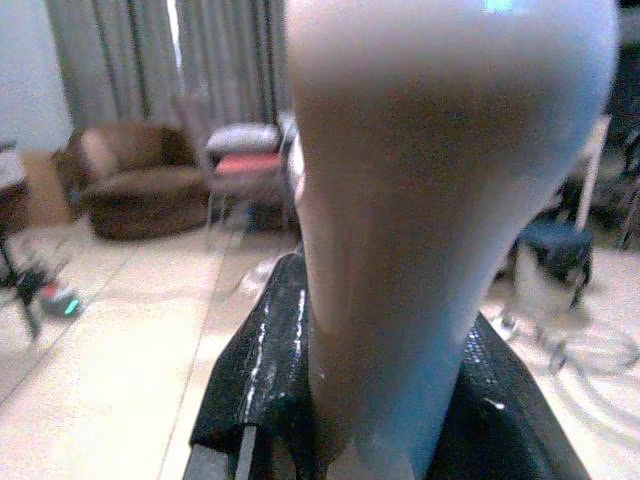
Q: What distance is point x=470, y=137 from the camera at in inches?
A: 1.9
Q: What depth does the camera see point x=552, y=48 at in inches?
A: 1.8
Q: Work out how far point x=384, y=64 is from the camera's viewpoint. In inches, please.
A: 1.8
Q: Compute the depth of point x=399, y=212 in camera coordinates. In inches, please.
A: 2.1
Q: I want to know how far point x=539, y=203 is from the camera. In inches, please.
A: 2.4
